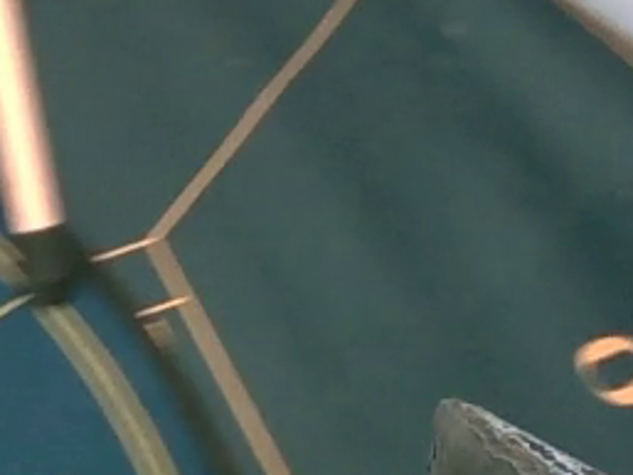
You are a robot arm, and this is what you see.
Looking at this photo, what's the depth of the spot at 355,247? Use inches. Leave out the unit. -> 15.0
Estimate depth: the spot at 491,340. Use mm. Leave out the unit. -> 363
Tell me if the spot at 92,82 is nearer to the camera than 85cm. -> Yes
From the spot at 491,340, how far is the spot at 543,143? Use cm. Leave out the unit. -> 9.5
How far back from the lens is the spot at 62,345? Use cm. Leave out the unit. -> 34.1
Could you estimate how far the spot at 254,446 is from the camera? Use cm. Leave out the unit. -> 32.7
